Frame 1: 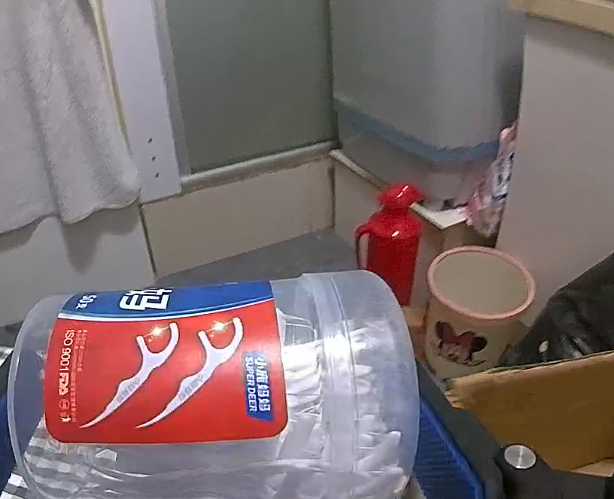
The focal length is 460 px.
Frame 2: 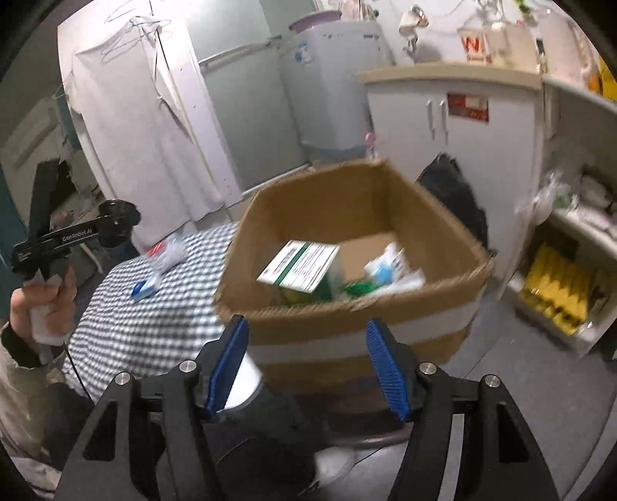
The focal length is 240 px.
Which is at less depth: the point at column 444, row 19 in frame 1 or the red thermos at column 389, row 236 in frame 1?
the point at column 444, row 19 in frame 1
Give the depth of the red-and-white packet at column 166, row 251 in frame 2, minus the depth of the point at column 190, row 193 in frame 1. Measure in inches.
-31.4 inches
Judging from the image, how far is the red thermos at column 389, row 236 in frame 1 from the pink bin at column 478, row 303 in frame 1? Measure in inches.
roughly 9.4 inches
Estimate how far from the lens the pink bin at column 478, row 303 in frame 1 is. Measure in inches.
roughly 36.5 inches
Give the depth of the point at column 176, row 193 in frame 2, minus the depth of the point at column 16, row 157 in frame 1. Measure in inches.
9.1 inches
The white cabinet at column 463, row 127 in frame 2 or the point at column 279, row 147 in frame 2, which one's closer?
the white cabinet at column 463, row 127 in frame 2
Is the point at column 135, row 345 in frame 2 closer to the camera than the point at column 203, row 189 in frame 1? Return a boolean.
true
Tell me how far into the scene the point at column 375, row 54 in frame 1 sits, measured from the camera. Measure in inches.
roughly 40.0 inches
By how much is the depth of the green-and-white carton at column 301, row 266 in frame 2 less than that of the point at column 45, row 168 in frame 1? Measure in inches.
26.7 inches
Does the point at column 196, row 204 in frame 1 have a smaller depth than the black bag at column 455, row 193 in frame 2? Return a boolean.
false
